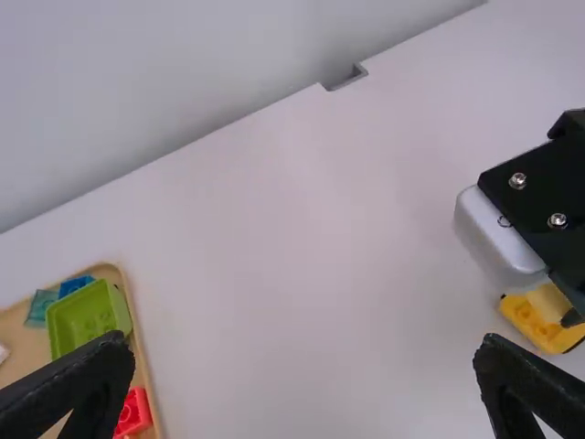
Which way should the end effector shift to line up with the red block at column 133, row 414, left or right? Answer in a sentence. -> Aligning the TCP with the red block at column 133, row 414 requires a shift to the left.
distance camera the green box at column 90, row 316
Answer in a sentence. -> The estimated depth of the green box at column 90, row 316 from the camera is 35.1 cm.
Going 20 cm along the direction the fingers point: short of the red block at column 133, row 414 still? -> No
Along the hand's up/down axis, how far is the red block at column 133, row 414 from the gripper's pointing line? Answer in a sentence. -> In the eye-in-hand camera, the up/down gap between the gripper's aim and the red block at column 133, row 414 is 20.4 cm down.
Estimate the left/right move needed to align the gripper with the green box at column 90, row 316. Answer in a sentence. -> The lateral shift required before the jaws line up with the green box at column 90, row 316 is 20.9 cm to the left.
